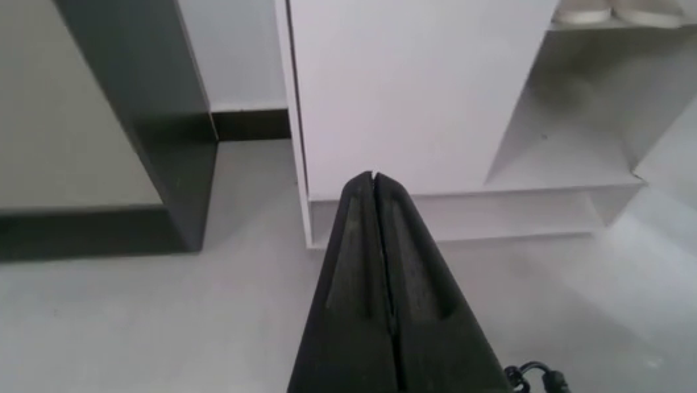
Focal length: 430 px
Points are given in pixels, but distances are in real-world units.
The distance separating pixel (236, 44) and pixel (366, 141) is roughly 352 millimetres.
Between pixel (339, 52) and pixel (236, 44), the one lying at greater depth is pixel (236, 44).
Pixel (262, 223) sits 776 millimetres from the camera.
